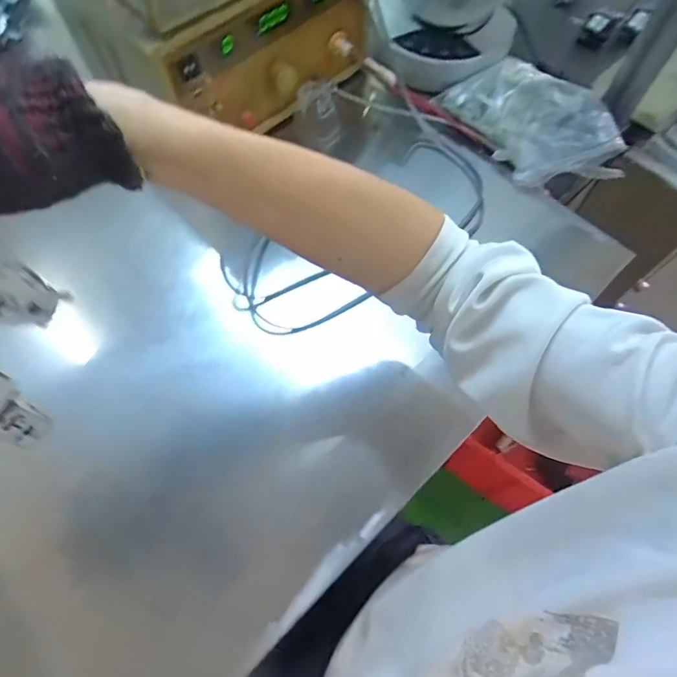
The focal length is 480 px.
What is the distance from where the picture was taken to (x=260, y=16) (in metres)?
0.532

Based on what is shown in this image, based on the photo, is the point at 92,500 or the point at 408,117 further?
the point at 92,500

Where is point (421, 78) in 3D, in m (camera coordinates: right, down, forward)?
(0.121, -0.378, 0.695)

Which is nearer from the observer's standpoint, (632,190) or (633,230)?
(632,190)

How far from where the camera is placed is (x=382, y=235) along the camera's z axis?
0.981 feet

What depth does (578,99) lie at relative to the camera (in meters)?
0.624

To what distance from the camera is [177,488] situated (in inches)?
31.44

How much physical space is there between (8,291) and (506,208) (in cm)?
54.7

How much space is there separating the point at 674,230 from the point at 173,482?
966 millimetres

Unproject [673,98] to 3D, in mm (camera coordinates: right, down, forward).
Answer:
(520, -373, 743)

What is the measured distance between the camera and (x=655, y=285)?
1.498 m

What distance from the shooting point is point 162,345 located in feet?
2.371

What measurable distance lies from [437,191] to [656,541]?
1.720 feet

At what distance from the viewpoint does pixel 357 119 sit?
2.115 feet

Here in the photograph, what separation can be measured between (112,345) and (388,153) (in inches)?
19.19

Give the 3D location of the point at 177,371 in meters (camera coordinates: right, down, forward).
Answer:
(-0.250, 0.051, 0.744)

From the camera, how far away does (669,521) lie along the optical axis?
21.8 centimetres

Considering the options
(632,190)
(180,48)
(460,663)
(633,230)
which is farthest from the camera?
(633,230)

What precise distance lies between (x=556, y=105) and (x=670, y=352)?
519mm

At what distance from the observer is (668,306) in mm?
1574

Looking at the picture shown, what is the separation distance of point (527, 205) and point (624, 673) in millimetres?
528

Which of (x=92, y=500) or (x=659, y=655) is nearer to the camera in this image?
(x=659, y=655)

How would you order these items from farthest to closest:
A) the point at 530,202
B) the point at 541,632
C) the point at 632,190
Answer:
the point at 632,190 > the point at 530,202 > the point at 541,632
